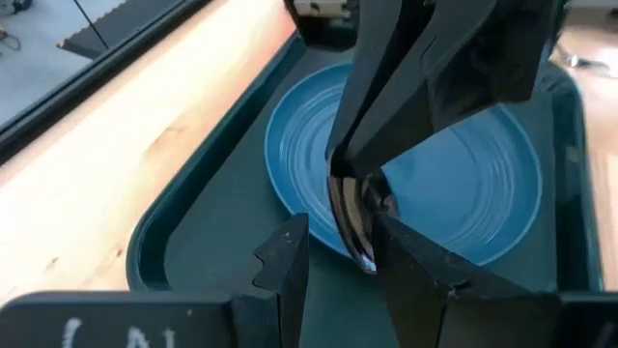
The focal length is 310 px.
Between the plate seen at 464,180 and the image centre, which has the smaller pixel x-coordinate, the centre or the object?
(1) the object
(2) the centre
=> (2)
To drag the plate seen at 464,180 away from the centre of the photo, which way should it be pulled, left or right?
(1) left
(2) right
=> (2)
